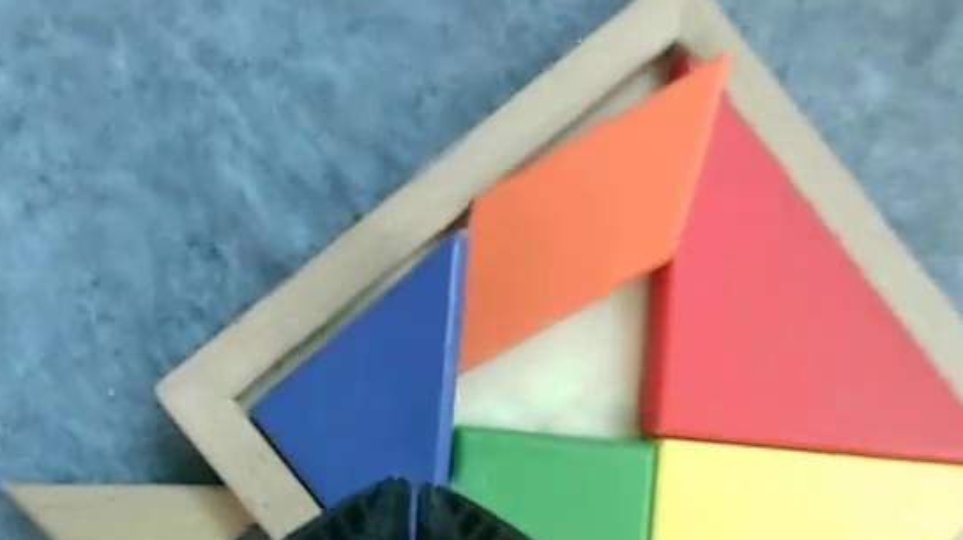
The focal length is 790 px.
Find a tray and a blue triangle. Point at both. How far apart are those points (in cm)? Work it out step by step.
Tray: at (403, 202), depth ~ 14.0 cm
Blue triangle: at (377, 390), depth ~ 13.5 cm
Gap in the image plane ~ 3.3 cm
Depth gap = 14.0 - 13.5 = 0.5 cm
Distance = sqrt(gap in the image plane**2 + depth gap**2) = sqrt(3.3**2 + 0.5**2) = 3.3 cm
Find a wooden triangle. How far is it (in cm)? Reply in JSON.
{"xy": [133, 537], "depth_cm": 14.1}
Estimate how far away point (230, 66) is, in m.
0.149
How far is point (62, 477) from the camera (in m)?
0.149
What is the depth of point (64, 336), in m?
0.149
